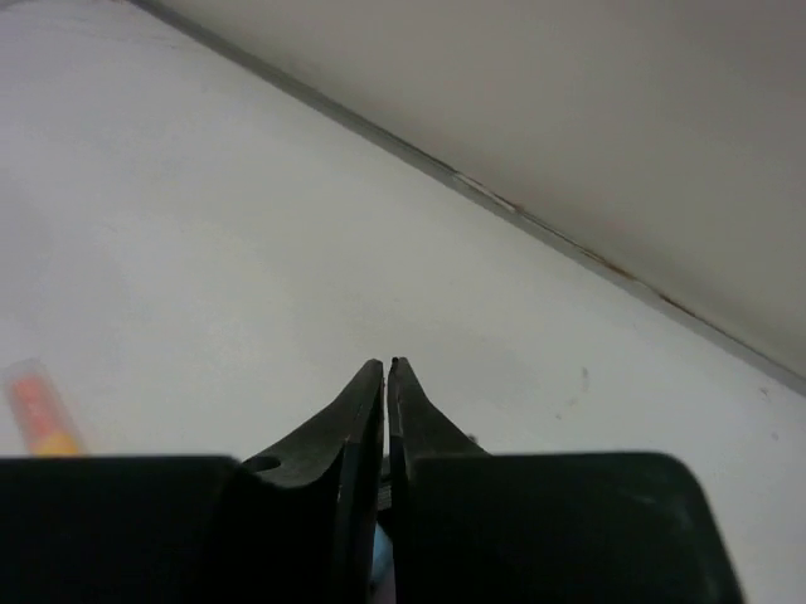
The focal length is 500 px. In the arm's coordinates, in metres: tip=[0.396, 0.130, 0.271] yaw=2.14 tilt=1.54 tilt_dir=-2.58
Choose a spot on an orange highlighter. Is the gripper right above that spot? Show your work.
Orange highlighter: pixel (43, 422)
Where the gripper would land: (349, 550)
Gap right in the picture ≈ -0.228 m
Gap up in the picture ≈ 0.081 m
Picture right, in the arm's axes = (cos(yaw), sin(yaw)) = (cos(2.14), sin(2.14)) = (-0.539, 0.842)
Picture up, in the arm's axes = (-sin(yaw), cos(yaw)) = (-0.842, -0.539)
Move = gap right * picture right + gap up * picture up = -0.228 * (-0.539, 0.842) + 0.081 * (-0.842, -0.539) = (0.055, -0.236) m
Goal = tip + move = (0.396, 0.130) + (0.055, -0.236) = (0.451, -0.106) m
Distance to move = sqrt(0.055^2 + (-0.236)^2) = 0.242 m
Lined up (within 0.02 m)? 0.242 >= 0.02, so no
